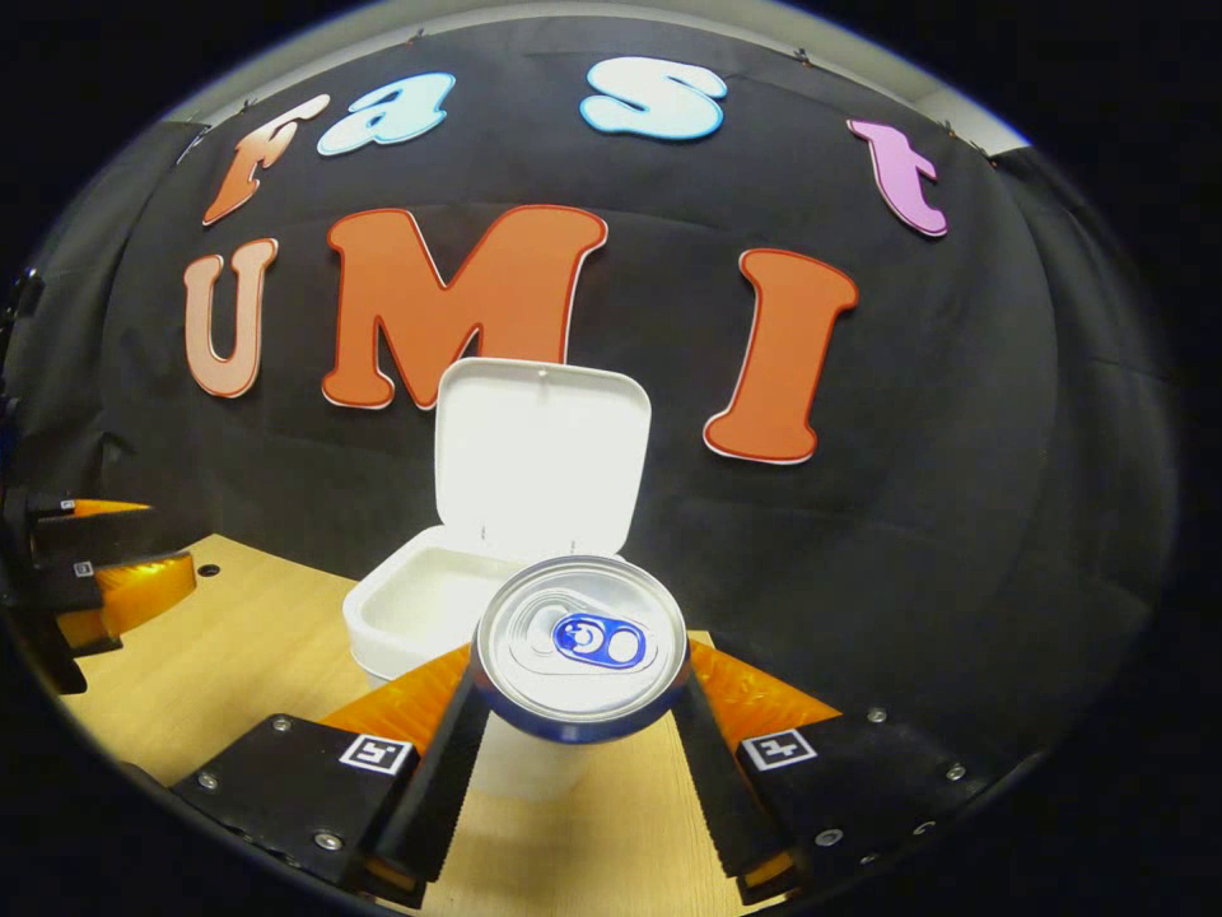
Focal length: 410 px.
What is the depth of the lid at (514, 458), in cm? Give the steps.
Actual size ≈ 18.8 cm
Edges: (435, 449), (640, 473)
Apparent size = sqrt((640 - 435)^2 + (473 - 449)^2) = 206 px
Depth = focal length * actual size / apparent size = 410 * 18.8 / 206 = 37.4 cm
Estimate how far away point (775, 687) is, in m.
0.10
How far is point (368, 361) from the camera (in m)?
0.45
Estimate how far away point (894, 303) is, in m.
0.35
